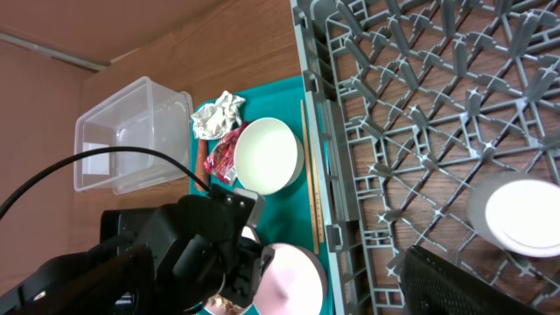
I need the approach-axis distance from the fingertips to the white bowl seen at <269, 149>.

Close to 33 centimetres.

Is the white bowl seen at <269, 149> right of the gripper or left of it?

I'd say left.

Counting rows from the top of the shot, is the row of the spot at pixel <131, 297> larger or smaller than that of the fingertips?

The row number is larger for the spot at pixel <131, 297>.

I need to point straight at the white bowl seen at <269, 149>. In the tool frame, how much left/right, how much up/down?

Move the gripper 2 centimetres left and 10 centimetres down.

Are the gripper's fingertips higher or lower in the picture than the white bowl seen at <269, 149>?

The gripper's fingertips are lower in the picture.

